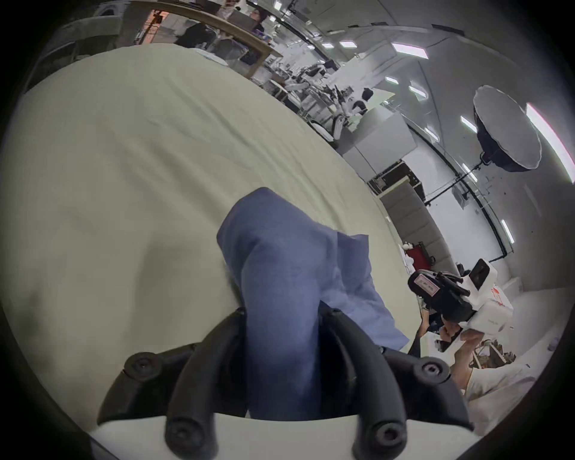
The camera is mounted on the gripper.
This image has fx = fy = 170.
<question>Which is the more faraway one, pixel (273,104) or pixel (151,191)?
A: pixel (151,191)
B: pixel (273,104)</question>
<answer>B</answer>
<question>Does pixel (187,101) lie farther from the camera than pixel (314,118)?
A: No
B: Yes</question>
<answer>A</answer>
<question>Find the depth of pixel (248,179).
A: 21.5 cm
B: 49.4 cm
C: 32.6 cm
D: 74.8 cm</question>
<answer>A</answer>
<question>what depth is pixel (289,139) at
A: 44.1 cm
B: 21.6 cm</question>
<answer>A</answer>
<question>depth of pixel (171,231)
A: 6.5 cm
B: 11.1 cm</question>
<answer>B</answer>
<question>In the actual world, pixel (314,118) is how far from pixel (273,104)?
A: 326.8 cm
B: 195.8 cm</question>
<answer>A</answer>
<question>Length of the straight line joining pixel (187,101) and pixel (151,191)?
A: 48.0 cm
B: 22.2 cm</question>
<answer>B</answer>
